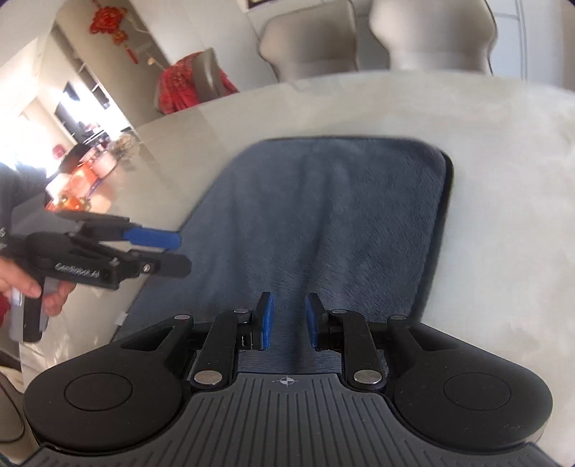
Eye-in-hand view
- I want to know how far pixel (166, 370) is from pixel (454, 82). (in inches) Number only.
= 17.8
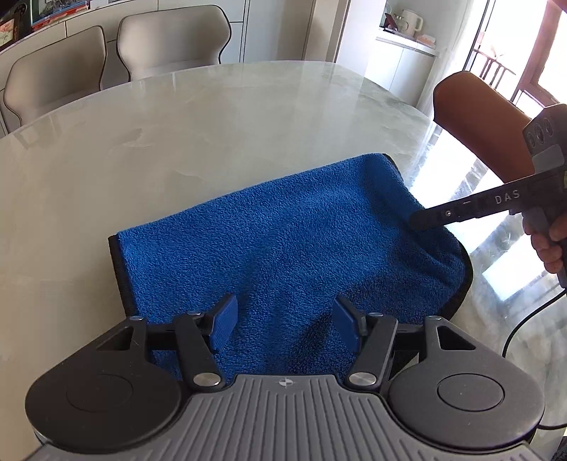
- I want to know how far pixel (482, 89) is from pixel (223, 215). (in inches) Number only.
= 35.2
